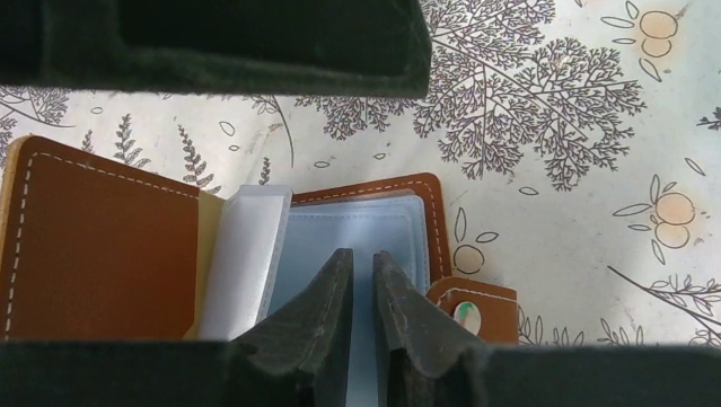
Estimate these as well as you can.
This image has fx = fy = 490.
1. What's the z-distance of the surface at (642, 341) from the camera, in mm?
134
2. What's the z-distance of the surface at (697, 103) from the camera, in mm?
144
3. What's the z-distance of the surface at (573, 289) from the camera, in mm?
143
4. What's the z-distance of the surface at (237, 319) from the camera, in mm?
139
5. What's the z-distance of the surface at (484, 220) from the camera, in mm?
154
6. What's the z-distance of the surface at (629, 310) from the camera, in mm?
137
